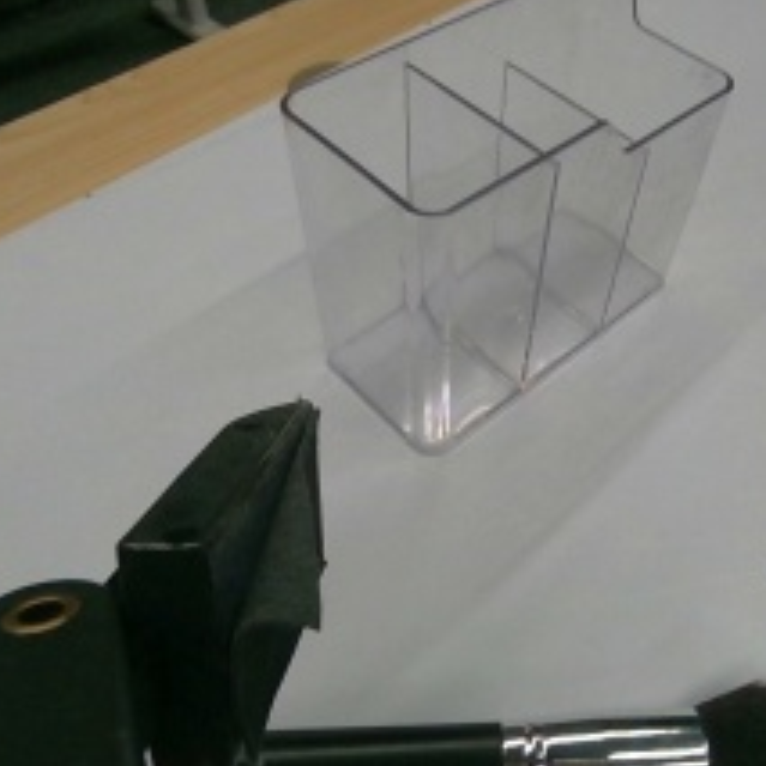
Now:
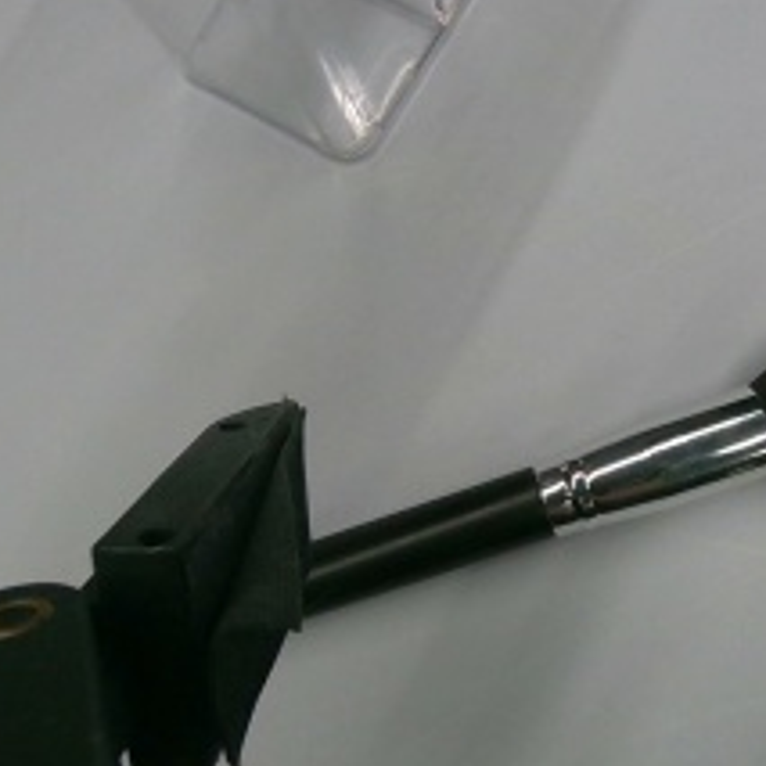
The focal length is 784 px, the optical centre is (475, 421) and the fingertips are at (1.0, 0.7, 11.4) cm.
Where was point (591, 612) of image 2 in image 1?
out of view
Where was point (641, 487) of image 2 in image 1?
out of view
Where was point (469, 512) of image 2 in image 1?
[439, 741]
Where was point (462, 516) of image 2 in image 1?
[432, 743]
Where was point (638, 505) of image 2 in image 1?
out of view
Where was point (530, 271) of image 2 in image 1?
[539, 571]
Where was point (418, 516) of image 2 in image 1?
[396, 733]
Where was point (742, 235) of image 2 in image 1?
[707, 592]
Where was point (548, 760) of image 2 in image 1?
out of view
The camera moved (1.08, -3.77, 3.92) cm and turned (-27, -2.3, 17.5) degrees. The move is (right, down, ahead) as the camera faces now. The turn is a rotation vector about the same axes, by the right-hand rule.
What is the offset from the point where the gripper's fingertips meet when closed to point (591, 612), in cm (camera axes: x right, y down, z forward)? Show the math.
Match in image 1: out of view, so can't triangulate
Depth by eye ≈ 17.9 cm
Right of the camera = (x − centre x) × depth ÷ focal length = (591 − 475) × 17.9 ÷ 784 = 2.6 cm
Down from the camera = (y − centre y) × depth ÷ focal length = (612 − 421) × 17.9 ÷ 784 = 4.4 cm
Offset = (right, down, depth) − fingertips = (2.6, 4.4, 17.9) − (1.0, 0.7, 11.4) = (1.6, 3.7, 6.5) cm
Between the fingers? no
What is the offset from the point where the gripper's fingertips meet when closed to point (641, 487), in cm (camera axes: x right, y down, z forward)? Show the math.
Match in image 1: out of view, so can't triangulate
Depth by eye ≈ 16.5 cm
Right of the camera = (x − centre x) × depth ÷ focal length = (641 − 475) × 16.5 ÷ 784 = 3.5 cm
Down from the camera = (y − centre y) × depth ÷ focal length = (487 − 421) × 16.5 ÷ 784 = 1.4 cm
Offset = (right, down, depth) − fingertips = (3.5, 1.4, 16.5) − (1.0, 0.7, 11.4) = (2.5, 0.7, 5.1) cm
Between the fingers? no
